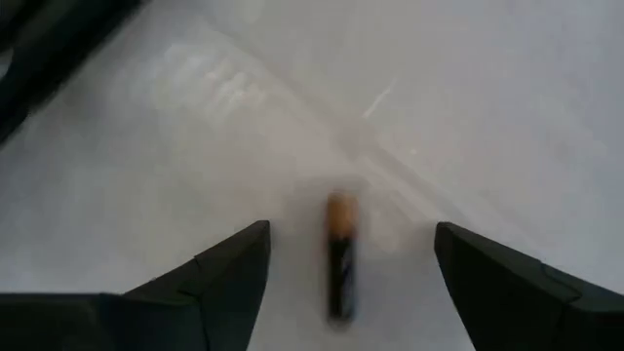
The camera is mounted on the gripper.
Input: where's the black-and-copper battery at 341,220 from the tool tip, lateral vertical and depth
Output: 0 millimeters to the left, 0 millimeters up and 9 millimeters forward.
